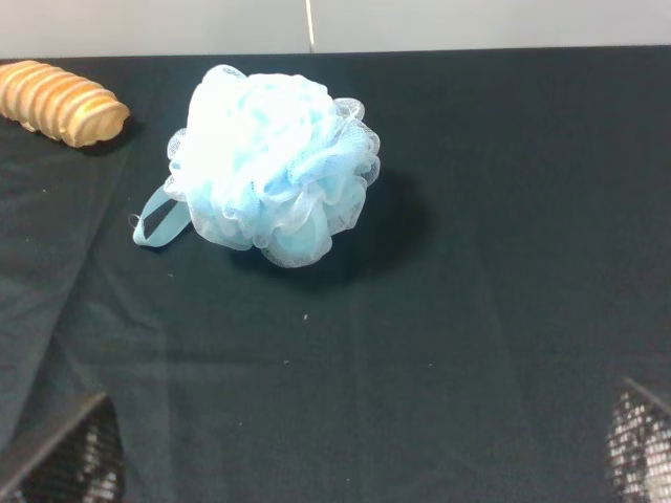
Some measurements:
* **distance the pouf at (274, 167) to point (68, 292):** 0.188 m
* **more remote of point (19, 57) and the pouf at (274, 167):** point (19, 57)
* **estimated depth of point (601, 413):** 0.403 m
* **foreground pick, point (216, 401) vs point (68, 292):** point (216, 401)
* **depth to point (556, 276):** 0.475 m
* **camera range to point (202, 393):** 0.420 m
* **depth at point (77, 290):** 0.480 m
